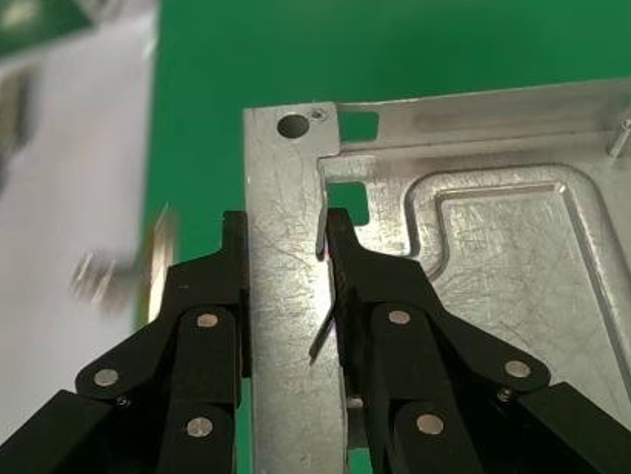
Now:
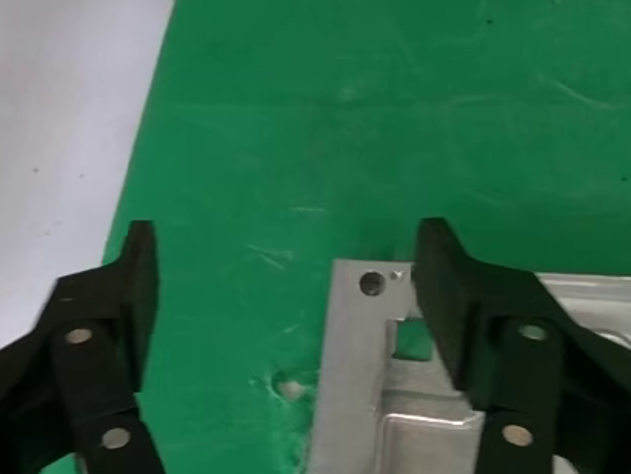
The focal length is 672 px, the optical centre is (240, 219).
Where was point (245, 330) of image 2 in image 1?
out of view
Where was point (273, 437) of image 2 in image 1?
out of view
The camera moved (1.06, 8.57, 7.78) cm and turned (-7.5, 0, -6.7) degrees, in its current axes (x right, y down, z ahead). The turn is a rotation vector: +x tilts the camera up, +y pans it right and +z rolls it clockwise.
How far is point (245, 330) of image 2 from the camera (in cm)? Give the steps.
In image 1: out of view, so can't triangulate
Estimated depth ~ 23.9 cm
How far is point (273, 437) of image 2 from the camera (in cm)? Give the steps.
In image 1: out of view, so can't triangulate
Estimated depth ~ 22.1 cm
